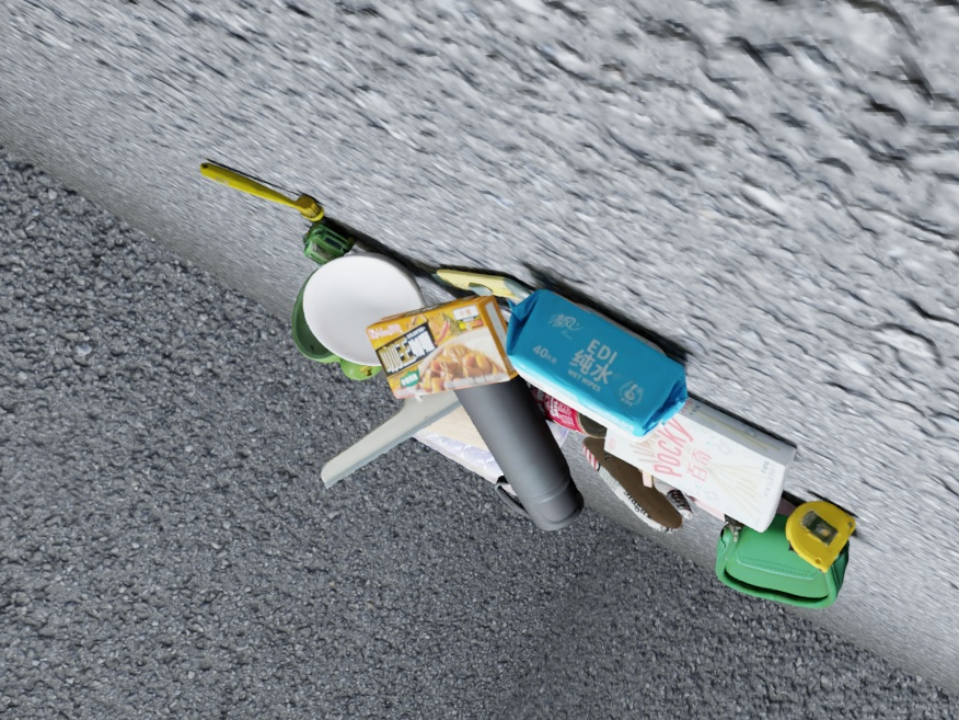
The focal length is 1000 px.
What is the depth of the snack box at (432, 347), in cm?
89.5
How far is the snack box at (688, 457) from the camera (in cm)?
83.2
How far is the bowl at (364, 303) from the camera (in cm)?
96.8
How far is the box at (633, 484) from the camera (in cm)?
118.8
